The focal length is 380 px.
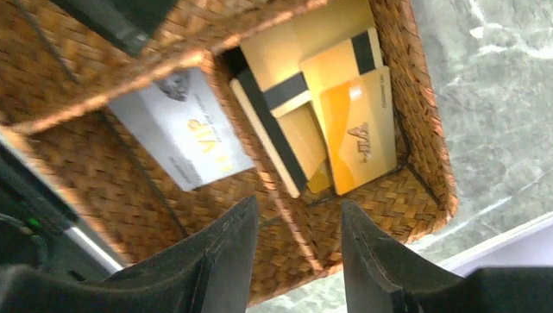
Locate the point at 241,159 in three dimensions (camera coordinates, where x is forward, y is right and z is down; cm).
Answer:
(27.6, -2.5, 0.2)

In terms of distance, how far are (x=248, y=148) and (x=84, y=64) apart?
12.8 cm

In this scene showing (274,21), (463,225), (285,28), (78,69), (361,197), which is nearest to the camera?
(274,21)

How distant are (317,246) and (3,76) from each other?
0.654 feet

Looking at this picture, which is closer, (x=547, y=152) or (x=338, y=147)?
(x=338, y=147)

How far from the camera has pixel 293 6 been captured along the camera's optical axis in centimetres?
16.6

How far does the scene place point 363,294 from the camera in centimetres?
7.6

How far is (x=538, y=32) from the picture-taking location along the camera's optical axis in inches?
9.63

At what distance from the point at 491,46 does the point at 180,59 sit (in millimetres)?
210

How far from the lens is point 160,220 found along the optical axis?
0.276 m

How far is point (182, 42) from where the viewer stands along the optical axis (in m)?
0.215

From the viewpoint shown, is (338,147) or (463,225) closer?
(338,147)

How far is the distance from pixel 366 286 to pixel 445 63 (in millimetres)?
224

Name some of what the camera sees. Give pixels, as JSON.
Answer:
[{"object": "wicker tray", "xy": [426, 159]}]

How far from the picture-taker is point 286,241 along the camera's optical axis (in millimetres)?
278

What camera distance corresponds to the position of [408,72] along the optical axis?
19.9cm

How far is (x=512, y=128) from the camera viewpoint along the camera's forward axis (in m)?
0.280

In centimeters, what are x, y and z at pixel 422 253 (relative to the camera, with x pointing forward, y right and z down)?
(33.9, 13.7, 9.2)
